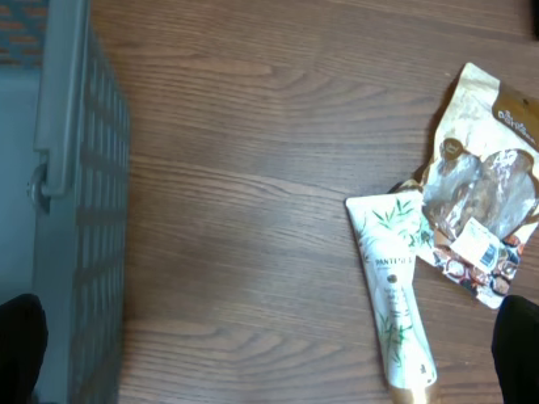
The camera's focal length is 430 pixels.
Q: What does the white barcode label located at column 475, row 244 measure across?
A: ~1.8 inches.
